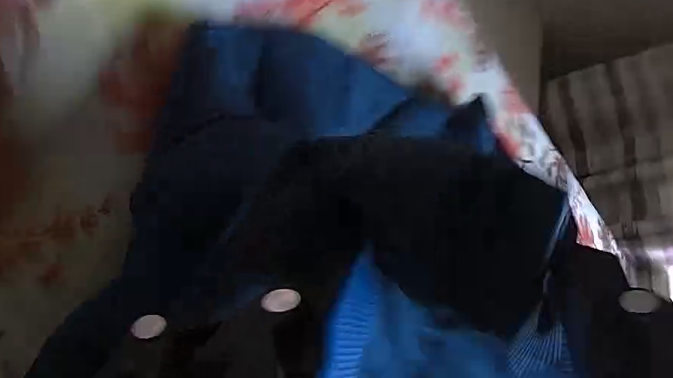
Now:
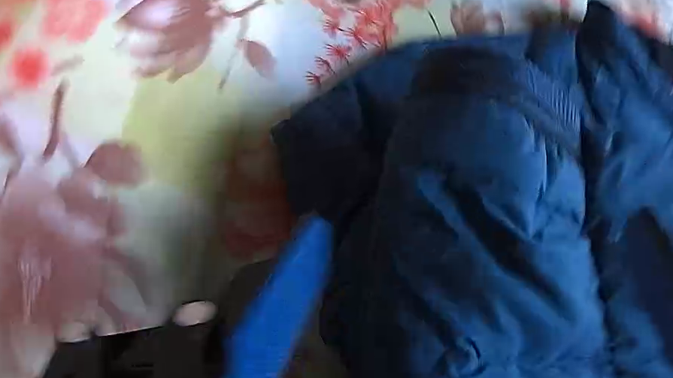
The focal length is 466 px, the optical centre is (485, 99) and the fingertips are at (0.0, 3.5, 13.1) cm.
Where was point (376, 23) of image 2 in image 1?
[306, 5]
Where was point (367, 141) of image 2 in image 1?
[251, 92]
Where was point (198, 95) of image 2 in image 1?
out of view
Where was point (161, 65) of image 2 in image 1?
out of view
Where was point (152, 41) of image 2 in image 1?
out of view
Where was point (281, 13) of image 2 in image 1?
out of view
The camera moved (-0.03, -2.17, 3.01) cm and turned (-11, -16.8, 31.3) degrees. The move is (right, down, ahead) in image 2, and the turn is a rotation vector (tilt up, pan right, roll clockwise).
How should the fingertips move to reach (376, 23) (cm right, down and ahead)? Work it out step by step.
Same point in image 1: (306, 5)
Lens distortion: too large to triangulate
Estimated depth ≈ 26.0 cm
Right of the camera ≈ -6.3 cm
Down from the camera ≈ -4.4 cm
Offset = (right, down, depth) − fingertips = (-6.3, -4.4, 26.0) − (0.0, 3.5, 13.1) = (-6.3, -7.9, 12.9) cm
Would the fingertips close on that exact spot? no
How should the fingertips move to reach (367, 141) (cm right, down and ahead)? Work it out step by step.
Same point in image 1: (251, 92)
Lens distortion: too large to triangulate
Estimated depth ≈ 19.7 cm
Right of the camera = (x − centre x) × depth ÷ focal length = (367 − 485) × 19.7 ÷ 466 = -5.0 cm
Down from the camera = (y − centre y) × depth ÷ focal length = (141 − 99) × 19.7 ÷ 466 = 1.8 cm
Offset = (right, down, depth) − fingertips = (-5.0, 1.8, 19.7) − (0.0, 3.5, 13.1) = (-5.0, -1.7, 6.6) cm
Would the fingertips close on that exact spot? no
